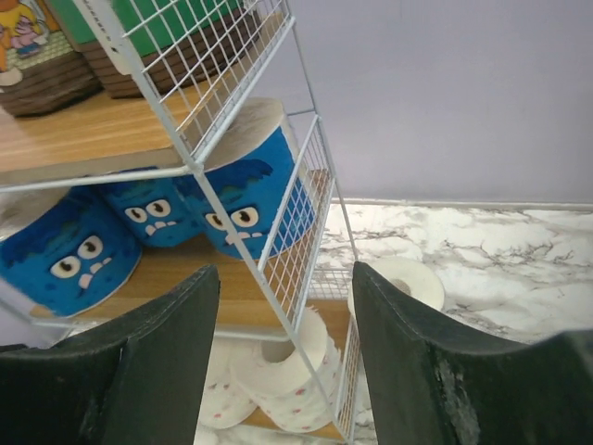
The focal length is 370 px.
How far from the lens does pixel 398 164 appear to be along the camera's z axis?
64.0 cm

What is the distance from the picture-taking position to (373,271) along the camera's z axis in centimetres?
13.0

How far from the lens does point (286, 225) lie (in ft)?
0.977

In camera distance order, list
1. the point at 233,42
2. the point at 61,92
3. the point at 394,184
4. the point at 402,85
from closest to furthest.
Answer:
the point at 233,42 → the point at 61,92 → the point at 402,85 → the point at 394,184

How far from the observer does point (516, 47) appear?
44.2 centimetres

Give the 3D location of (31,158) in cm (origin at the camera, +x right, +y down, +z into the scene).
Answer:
(-14.6, -3.6, 19.6)

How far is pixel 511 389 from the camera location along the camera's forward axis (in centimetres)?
4.3

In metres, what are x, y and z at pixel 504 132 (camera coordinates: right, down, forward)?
(0.300, -0.135, 0.526)

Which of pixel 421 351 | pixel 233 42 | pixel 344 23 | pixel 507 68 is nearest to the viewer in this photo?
pixel 421 351

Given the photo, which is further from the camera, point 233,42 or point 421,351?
point 233,42

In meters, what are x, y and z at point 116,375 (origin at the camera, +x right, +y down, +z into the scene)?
(-0.033, 0.027, 0.065)

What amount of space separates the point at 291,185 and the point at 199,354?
175mm

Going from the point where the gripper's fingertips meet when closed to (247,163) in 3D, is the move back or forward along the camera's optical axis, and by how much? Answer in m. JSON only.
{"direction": "forward", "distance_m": 0.106}

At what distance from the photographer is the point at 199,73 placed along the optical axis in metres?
0.192

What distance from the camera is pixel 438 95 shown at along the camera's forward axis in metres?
0.523

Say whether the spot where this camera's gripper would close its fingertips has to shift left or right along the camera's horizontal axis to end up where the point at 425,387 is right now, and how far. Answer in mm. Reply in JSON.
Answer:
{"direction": "right", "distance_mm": 28}

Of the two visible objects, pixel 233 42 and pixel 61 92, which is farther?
pixel 61 92

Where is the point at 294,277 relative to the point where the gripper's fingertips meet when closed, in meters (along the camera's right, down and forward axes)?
(0.002, 0.022, 0.139)

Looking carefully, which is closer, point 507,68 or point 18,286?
point 18,286

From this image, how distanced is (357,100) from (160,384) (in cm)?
56.0

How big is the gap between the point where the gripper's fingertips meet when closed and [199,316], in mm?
43

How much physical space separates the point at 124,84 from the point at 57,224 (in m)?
0.147

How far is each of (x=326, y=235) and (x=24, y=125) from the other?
501mm

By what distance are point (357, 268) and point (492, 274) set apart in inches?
18.56

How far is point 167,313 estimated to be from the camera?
92 mm

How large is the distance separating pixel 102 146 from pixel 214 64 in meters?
0.073

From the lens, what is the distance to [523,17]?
1.368 ft
